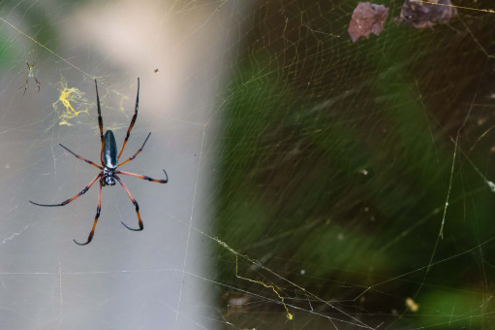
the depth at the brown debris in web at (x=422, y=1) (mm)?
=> Approximately 585 mm.
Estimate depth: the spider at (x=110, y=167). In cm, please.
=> Approximately 55 cm.
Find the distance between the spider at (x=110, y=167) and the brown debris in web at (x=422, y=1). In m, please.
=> Approximately 0.19 m.
